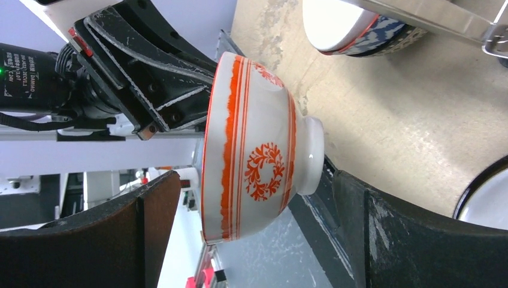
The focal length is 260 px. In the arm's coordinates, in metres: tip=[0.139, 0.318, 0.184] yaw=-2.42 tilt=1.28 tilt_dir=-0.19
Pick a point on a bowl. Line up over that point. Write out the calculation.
Bowl: at (263, 151)
Going straight down, the gripper lands at: (435, 162)
Offset right in the picture ≈ 0.029 m, after correcting for the viewing angle (in raw pixels, the point is left of the landing spot)
Offset up in the picture ≈ 0.015 m
Picture right, in the arm's axes = (cos(yaw), sin(yaw)) = (cos(-2.42), sin(-2.42)) = (-0.751, -0.661)
Picture up, in the arm's axes = (-sin(yaw), cos(yaw)) = (0.661, -0.751)
Move = offset right × picture right + offset up × picture up = 0.029 × (-0.751, -0.661) + 0.015 × (0.661, -0.751) = (-0.012, -0.030) m
Target = tip + move = (0.139, 0.318) + (-0.012, -0.030) = (0.127, 0.288) m
Length of the move = √((-0.012)² + (-0.030)²) = 0.032 m
Already lined up (within 0.02 m)? 0.032 ≥ 0.02, so no
